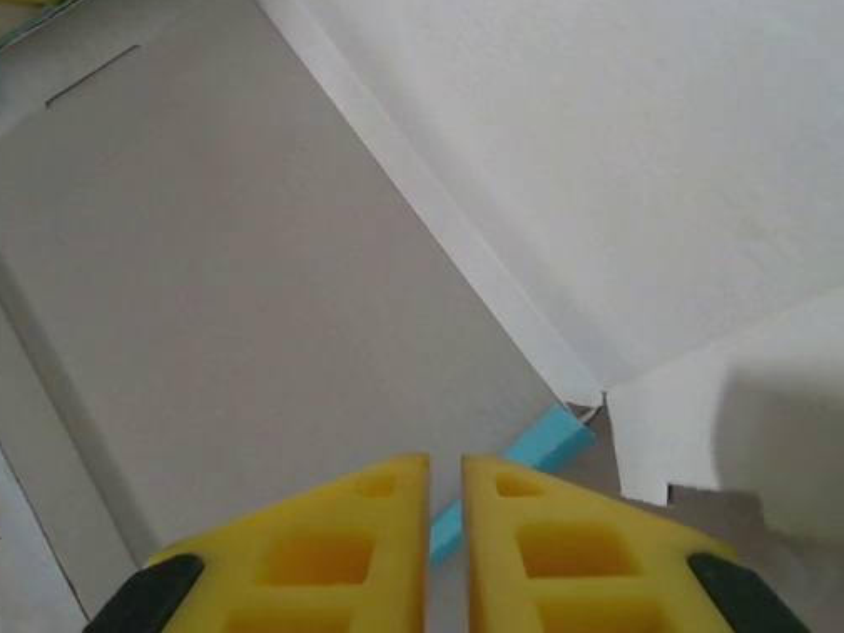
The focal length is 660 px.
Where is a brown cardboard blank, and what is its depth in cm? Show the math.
Pixel: (248, 324)
Endpoints: (66, 422), (403, 200)
Apparent size = sqrt((403 - 66)**2 + (422 - 200)**2) = 404 px
Actual size ~ 12.7 cm
Distance from the camera = focal length * actual size / apparent size = 660 * 12.7 / 404 = 20.7 cm
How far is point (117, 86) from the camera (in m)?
0.236
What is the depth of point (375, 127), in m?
0.212
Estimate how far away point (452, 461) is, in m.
0.194
